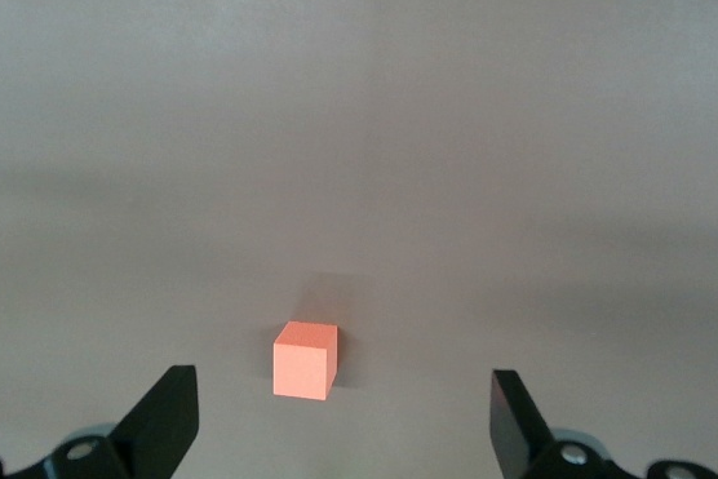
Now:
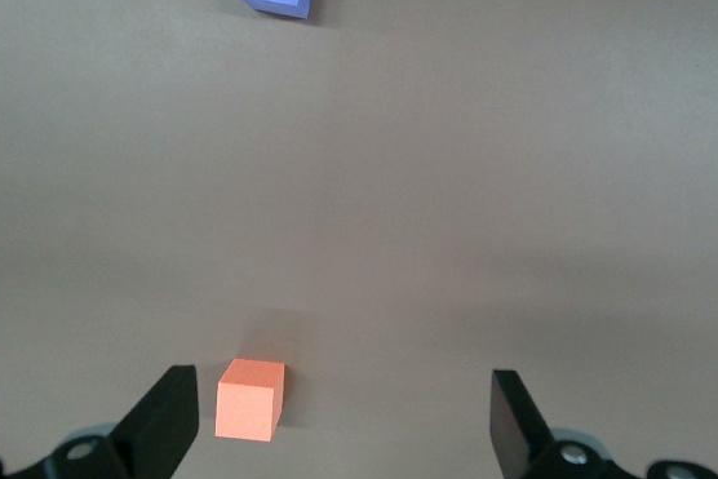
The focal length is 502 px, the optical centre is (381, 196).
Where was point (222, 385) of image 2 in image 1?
[277, 346]
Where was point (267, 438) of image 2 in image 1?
[323, 397]
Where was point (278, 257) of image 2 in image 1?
[326, 221]
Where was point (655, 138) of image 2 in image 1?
out of view
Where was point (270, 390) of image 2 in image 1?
[324, 351]
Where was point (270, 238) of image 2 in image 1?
[318, 202]
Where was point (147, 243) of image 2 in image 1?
[201, 211]
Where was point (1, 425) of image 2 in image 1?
[85, 381]
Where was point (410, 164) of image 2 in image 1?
[455, 122]
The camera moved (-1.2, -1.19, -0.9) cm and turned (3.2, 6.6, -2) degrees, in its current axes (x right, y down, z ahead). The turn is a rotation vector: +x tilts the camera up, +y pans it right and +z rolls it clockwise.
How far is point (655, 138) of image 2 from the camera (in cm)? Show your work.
Same point in image 1: out of view, so can't triangulate
Estimated depth ~ 54.4 cm
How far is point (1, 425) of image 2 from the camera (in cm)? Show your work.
Same point in image 1: (85, 381)
Lens distortion: small
Without the rotation = (85, 381) rotated by (-3.2, -6.6, 2) degrees = (-15, 418)
Disparity in x = -15 - 1 = -16 px
Pixels from centre = -15 - 381 = -396 px
Depth = (focal length * move right - pixels from centre * move ahead) / disparity = (502 * (-1.2) - (-396) * (-0.9)) / (-16) = (-602.4 - 356.4) / (-16) = -958.8 / (-16) = 59.9 cm
